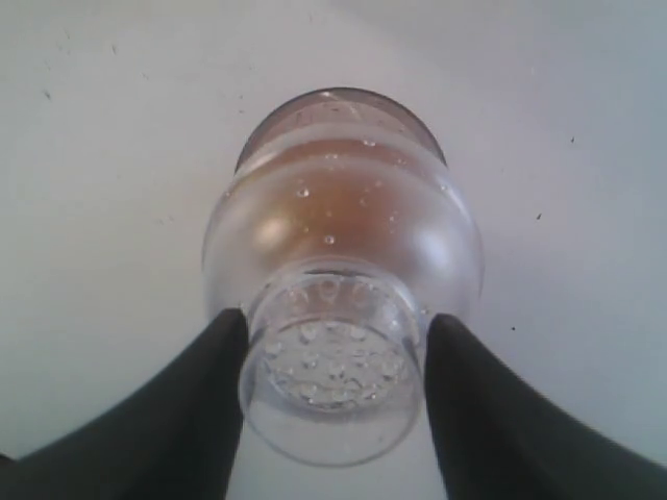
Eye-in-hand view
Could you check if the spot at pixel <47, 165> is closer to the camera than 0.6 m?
Yes.

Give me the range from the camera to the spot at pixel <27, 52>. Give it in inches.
13.1 in.

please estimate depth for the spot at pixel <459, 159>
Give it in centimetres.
34.1 cm.

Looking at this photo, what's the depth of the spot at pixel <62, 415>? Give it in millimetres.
335 mm.

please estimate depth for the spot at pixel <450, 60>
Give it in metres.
0.340 m.

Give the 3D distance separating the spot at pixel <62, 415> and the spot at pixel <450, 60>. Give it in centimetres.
34.2 cm.

